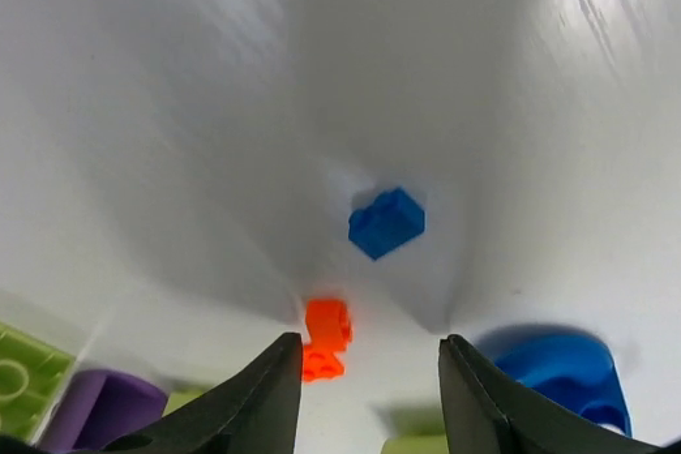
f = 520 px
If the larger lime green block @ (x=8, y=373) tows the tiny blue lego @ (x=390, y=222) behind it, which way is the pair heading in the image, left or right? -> left
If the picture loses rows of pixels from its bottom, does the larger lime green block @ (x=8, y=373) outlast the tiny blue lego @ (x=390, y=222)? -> no
